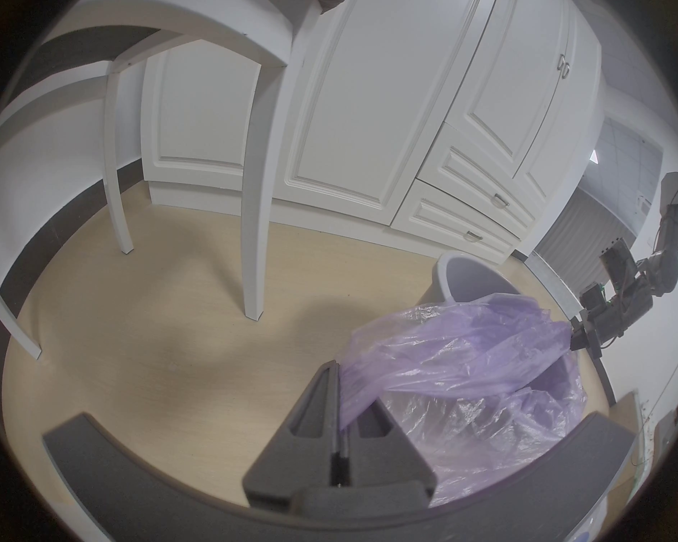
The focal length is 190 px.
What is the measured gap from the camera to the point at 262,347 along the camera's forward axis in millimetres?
279

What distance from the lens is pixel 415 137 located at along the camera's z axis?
0.411 meters

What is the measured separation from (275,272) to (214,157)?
35.0 centimetres

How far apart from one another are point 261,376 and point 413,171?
60.5 centimetres

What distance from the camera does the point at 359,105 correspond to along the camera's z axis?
1.144ft

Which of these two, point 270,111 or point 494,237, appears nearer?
point 270,111

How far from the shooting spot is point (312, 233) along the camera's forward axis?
0.578 metres

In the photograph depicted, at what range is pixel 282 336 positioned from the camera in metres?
0.305

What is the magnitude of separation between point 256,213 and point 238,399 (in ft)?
0.814

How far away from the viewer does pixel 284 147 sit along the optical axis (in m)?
0.401

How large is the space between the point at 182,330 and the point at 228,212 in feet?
1.285

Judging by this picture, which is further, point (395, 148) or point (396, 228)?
point (396, 228)

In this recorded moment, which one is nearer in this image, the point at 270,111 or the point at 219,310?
the point at 270,111

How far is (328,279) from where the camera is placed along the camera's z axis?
451 mm

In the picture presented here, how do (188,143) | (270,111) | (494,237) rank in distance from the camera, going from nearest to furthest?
(270,111)
(188,143)
(494,237)

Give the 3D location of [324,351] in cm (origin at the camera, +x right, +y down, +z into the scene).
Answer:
(-2.5, 14.1, 31.2)

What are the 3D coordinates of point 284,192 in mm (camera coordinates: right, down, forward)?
(-151, -218, 485)

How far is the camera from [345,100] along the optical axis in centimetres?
33.9

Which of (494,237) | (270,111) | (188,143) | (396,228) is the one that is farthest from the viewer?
(494,237)

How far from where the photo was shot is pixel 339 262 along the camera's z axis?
51.6cm

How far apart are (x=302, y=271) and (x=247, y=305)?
6.99 inches

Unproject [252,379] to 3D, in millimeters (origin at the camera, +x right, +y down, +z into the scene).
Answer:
(-127, 161, 236)

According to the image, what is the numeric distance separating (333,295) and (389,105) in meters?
0.484
